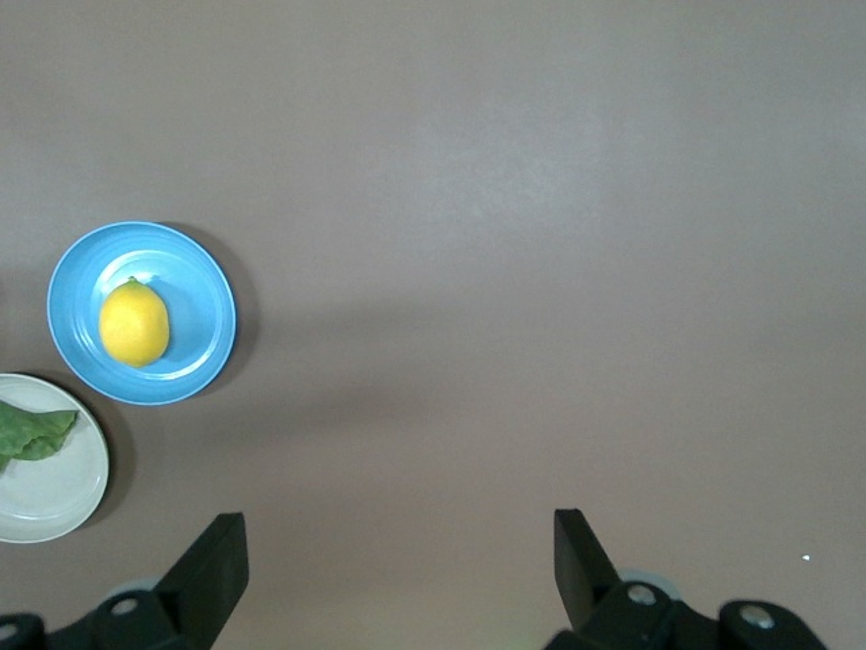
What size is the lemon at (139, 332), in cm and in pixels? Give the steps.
True size ≈ 7.9 cm
Edge pixels: (111, 293), (157, 358)
Size in pixels = √((157 - 111)² + (358 - 293)²) = 80 px
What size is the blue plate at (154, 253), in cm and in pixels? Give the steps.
True size ≈ 20.0 cm
Edge pixels: (48, 313), (236, 313)
Size in pixels = 236 - 48 = 188 px
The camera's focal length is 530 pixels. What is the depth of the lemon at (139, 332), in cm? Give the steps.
Distance from the camera = focal length × true size / size in pixels = 530 × 7.9 / 80 = 52.3 cm
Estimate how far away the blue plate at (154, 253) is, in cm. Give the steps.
Distance from the camera = focal length × true size / size in pixels = 530 × 20.0 / 188 = 56.4 cm
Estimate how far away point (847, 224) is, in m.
0.58
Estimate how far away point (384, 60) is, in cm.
54.1
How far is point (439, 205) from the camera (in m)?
0.57
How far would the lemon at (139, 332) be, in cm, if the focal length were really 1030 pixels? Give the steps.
Distance from the camera = focal length × true size / size in pixels = 1030 × 7.9 / 80 = 101.7 cm
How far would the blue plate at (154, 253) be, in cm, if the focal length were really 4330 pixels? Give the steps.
Distance from the camera = focal length × true size / size in pixels = 4330 × 20.0 / 188 = 460.6 cm
